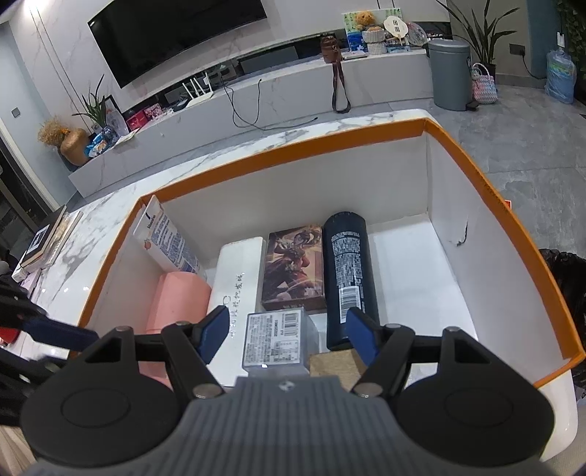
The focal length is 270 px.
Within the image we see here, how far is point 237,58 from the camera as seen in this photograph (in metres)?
1.506

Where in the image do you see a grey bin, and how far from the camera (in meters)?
(450,73), 1.038 meters

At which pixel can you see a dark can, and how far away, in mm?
[348,271], 219 mm

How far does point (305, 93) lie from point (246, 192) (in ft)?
4.822

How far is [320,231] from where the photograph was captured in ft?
0.882

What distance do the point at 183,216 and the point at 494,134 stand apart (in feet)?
4.522

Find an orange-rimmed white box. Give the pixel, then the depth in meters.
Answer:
(293, 154), 0.225 meters

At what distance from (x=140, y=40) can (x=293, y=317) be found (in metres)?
2.060

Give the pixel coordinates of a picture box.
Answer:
(293,267)

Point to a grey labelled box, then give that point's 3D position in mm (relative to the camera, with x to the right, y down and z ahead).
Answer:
(275, 340), at (-9, 64, 180)

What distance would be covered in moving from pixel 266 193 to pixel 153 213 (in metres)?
0.111

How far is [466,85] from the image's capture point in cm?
105.5

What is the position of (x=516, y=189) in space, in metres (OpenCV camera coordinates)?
(0.821, -0.204, 0.723)

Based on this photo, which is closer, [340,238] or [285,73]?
[340,238]

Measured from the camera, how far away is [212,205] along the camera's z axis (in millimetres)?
262

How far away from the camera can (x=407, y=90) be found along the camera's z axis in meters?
1.337

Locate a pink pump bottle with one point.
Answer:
(175,304)

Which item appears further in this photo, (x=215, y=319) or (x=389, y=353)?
(x=215, y=319)

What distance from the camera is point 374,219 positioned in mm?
276

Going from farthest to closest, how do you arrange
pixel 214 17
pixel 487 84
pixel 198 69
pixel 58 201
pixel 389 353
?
pixel 58 201 > pixel 198 69 > pixel 214 17 > pixel 487 84 > pixel 389 353

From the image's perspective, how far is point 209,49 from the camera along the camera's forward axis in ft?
4.676

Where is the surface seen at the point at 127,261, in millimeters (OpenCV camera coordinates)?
(-147, 14, 219)

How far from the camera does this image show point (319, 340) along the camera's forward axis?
21.2 centimetres
